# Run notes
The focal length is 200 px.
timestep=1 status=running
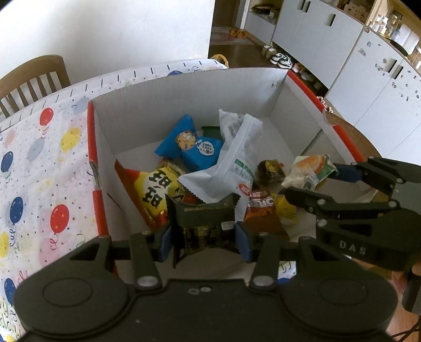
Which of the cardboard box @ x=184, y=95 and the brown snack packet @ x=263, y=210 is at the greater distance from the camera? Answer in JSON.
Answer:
{"estimate": "cardboard box"}
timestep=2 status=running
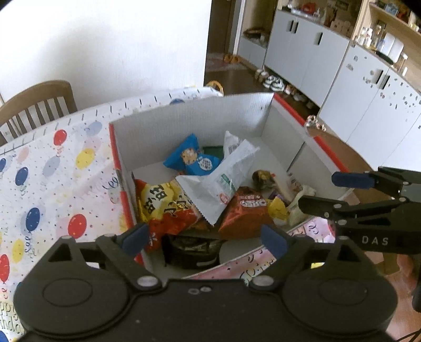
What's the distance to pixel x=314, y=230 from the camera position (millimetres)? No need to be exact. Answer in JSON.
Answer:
{"estimate_mm": 276}
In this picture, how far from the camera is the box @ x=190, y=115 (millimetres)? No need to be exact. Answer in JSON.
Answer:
{"estimate_mm": 283}
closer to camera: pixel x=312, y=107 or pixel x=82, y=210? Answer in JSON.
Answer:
{"estimate": "pixel x=82, y=210"}
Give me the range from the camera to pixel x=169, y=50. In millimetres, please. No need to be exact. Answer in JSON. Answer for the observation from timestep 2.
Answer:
{"estimate_mm": 923}
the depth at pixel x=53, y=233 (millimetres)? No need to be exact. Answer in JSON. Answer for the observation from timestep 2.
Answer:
{"estimate_mm": 232}
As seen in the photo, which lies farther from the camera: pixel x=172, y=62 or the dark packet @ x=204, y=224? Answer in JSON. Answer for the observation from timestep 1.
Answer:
{"estimate": "pixel x=172, y=62"}
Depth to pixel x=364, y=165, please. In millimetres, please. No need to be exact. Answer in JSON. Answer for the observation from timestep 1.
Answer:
{"estimate_mm": 151}
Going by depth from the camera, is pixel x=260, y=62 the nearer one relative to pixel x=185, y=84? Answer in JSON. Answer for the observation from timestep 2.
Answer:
{"estimate": false}
